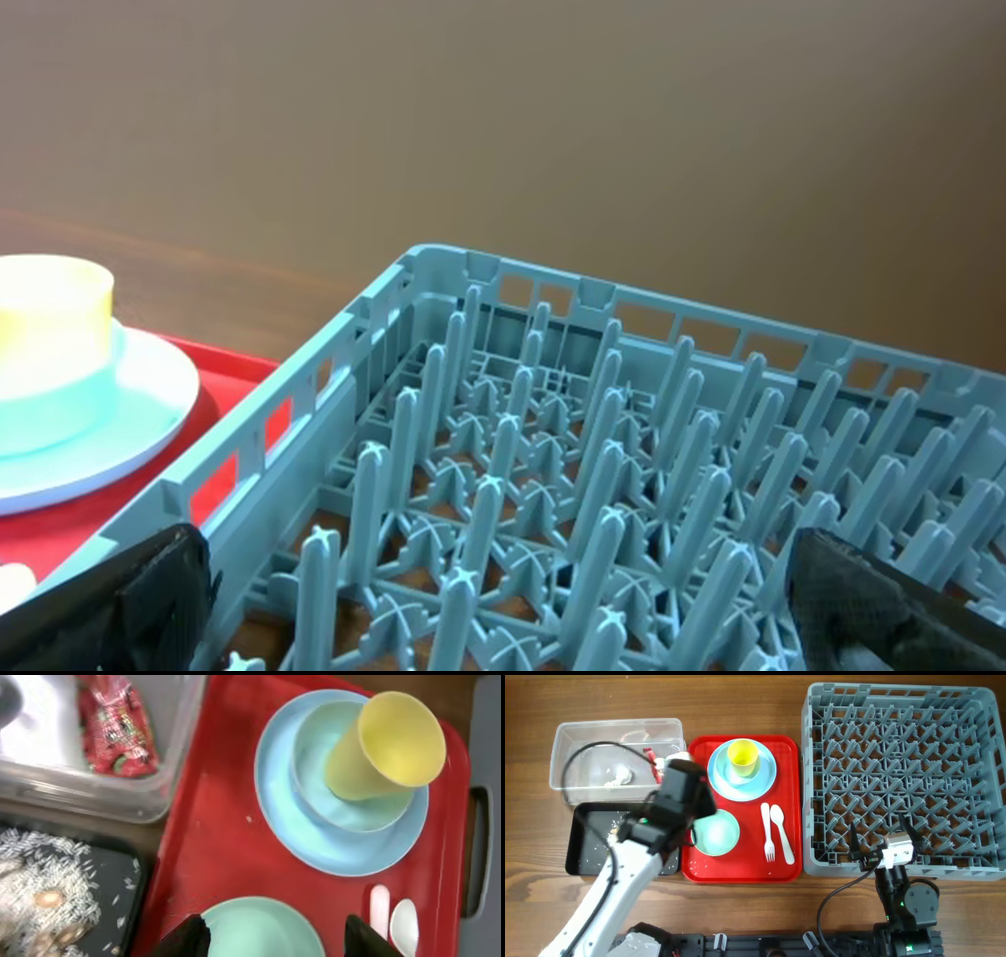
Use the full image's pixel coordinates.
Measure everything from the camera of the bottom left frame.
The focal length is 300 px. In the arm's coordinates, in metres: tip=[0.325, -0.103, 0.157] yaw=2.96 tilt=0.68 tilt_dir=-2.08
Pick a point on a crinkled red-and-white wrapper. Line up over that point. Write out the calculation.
Crinkled red-and-white wrapper: at (114, 725)
Spot straight below the gripper: (229, 899)
Offset right in the picture ≈ -0.099 m
Offset up in the picture ≈ 0.140 m
Picture right, in the arm's axes = (cos(yaw), sin(yaw)) = (cos(2.96), sin(2.96)) = (-0.984, 0.181)
Picture up, in the arm's axes = (-sin(yaw), cos(yaw)) = (-0.181, -0.984)
Move = offset right × picture right + offset up × picture up = -0.099 × (-0.984, 0.181) + 0.140 × (-0.181, -0.984) = (0.072, -0.156) m
Goal = tip + move = (0.325, -0.103) + (0.072, -0.156) = (0.397, -0.259) m
Distance to move = √(0.072² + (-0.156)²) = 0.172 m
Lined up before moving (within 0.02 m)? 0.172 ≥ 0.02, so no
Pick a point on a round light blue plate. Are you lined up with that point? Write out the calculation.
Round light blue plate: at (285, 834)
Spot straight below the gripper: (229, 899)
Offset right in the picture ≈ 0.052 m
Offset up in the picture ≈ 0.057 m
Picture right, in the arm's axes = (cos(yaw), sin(yaw)) = (cos(2.96), sin(2.96)) = (-0.984, 0.181)
Picture up, in the arm's axes = (-sin(yaw), cos(yaw)) = (-0.181, -0.984)
Move = offset right × picture right + offset up × picture up = 0.052 × (-0.984, 0.181) + 0.057 × (-0.181, -0.984) = (-0.061, -0.047) m
Goal = tip + move = (0.325, -0.103) + (-0.061, -0.047) = (0.264, -0.150) m
Distance to move = √((-0.061)² + (-0.047)²) = 0.077 m
Lined up (within 0.02 m)? 0.077 ≥ 0.02, so no
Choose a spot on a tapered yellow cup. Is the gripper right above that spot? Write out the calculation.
Tapered yellow cup: at (390, 747)
Spot straight below the gripper: (229, 899)
Offset right in the picture ≈ 0.131 m
Offset up in the picture ≈ 0.130 m
Picture right, in the arm's axes = (cos(yaw), sin(yaw)) = (cos(2.96), sin(2.96)) = (-0.984, 0.181)
Picture up, in the arm's axes = (-sin(yaw), cos(yaw)) = (-0.181, -0.984)
Move = offset right × picture right + offset up × picture up = 0.131 × (-0.984, 0.181) + 0.130 × (-0.181, -0.984) = (-0.152, -0.104) m
Goal = tip + move = (0.325, -0.103) + (-0.152, -0.104) = (0.173, -0.207) m
Distance to move = √((-0.152)² + (-0.104)²) = 0.184 m
Lined up (within 0.02 m)? 0.184 ≥ 0.02, so no
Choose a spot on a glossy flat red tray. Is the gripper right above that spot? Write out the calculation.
Glossy flat red tray: at (214, 843)
Spot straight below the gripper: (229, 899)
Offset right in the picture ≈ -0.012 m
Offset up in the picture ≈ 0.047 m
Picture right, in the arm's axes = (cos(yaw), sin(yaw)) = (cos(2.96), sin(2.96)) = (-0.984, 0.181)
Picture up, in the arm's axes = (-sin(yaw), cos(yaw)) = (-0.181, -0.984)
Move = offset right × picture right + offset up × picture up = -0.012 × (-0.984, 0.181) + 0.047 × (-0.181, -0.984) = (0.003, -0.048) m
Goal = tip + move = (0.325, -0.103) + (0.003, -0.048) = (0.328, -0.151) m
Distance to move = √(0.003² + (-0.048)²) = 0.048 m
Lined up (within 0.02 m)? 0.048 ≥ 0.02, so no
